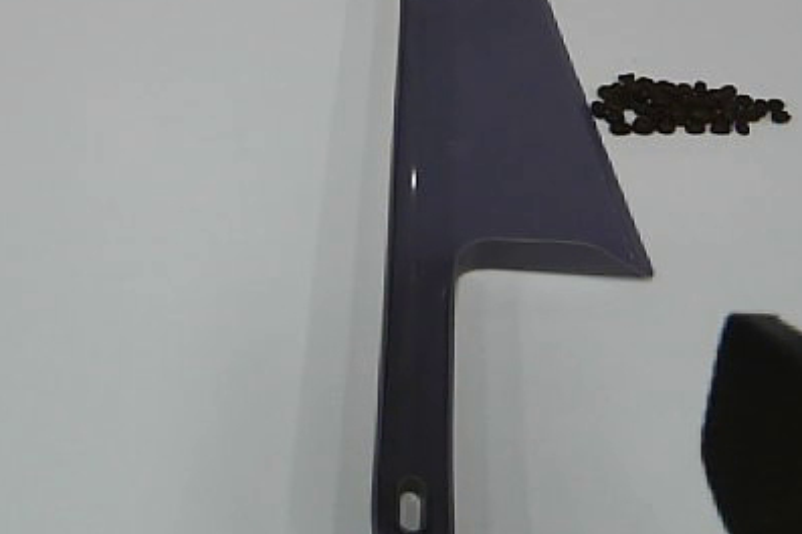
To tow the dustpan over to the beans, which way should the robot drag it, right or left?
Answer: Right.
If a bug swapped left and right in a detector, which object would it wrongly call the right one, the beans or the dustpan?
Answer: The dustpan.
